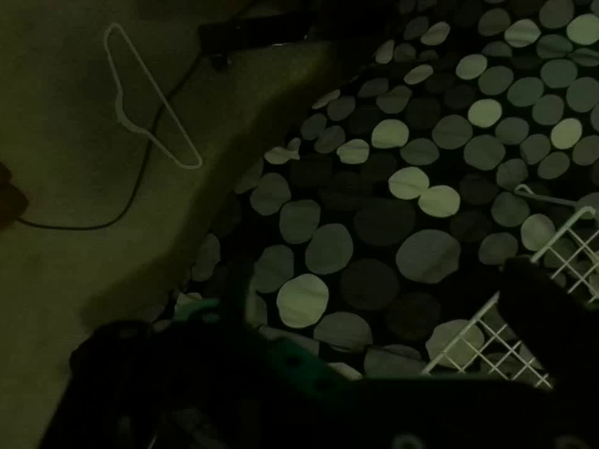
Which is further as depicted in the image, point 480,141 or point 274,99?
point 274,99

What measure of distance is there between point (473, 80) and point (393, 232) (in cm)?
24.2

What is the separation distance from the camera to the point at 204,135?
1.300 meters

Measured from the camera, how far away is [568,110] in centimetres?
62.5

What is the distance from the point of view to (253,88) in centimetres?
128.1

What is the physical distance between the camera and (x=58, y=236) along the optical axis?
52.59 inches

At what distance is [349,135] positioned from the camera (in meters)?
0.721

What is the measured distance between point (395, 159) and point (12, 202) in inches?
44.15

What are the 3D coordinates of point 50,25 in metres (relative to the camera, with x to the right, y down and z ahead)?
(-0.666, -0.533, 1.212)

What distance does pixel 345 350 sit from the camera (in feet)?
2.146

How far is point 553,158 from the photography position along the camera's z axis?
0.639m

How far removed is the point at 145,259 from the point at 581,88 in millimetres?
1156

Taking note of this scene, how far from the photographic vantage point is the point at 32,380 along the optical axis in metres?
1.437

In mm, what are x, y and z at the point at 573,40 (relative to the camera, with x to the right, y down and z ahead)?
(370, -249, 629)

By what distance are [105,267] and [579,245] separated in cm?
121.5

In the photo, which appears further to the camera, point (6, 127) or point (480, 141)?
point (6, 127)

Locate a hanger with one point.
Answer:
[155, 99]

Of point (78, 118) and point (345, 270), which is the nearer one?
point (345, 270)
